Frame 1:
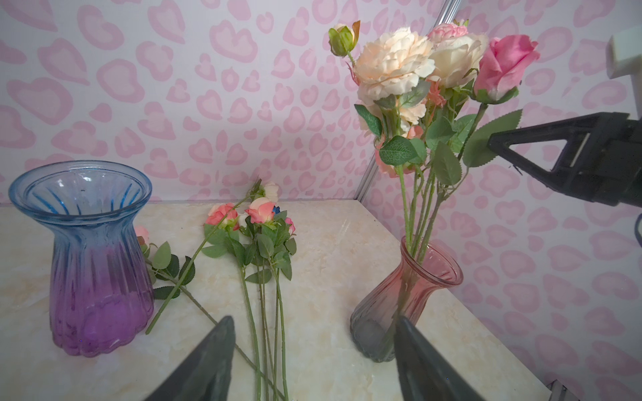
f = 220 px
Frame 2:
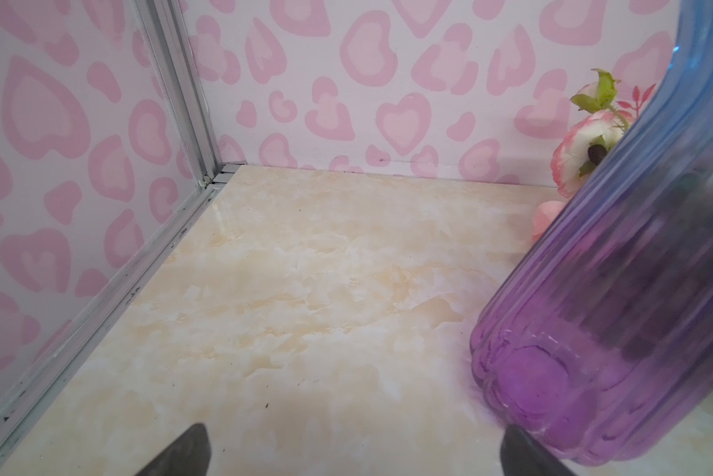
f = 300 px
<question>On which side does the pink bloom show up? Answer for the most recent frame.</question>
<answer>right</answer>
